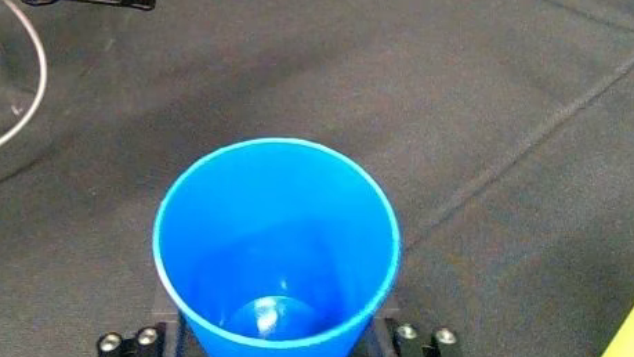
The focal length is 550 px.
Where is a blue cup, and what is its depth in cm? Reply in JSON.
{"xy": [276, 240], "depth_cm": 18.5}
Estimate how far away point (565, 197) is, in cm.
24.5
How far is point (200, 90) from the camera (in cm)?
30.6
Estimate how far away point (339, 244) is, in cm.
17.8
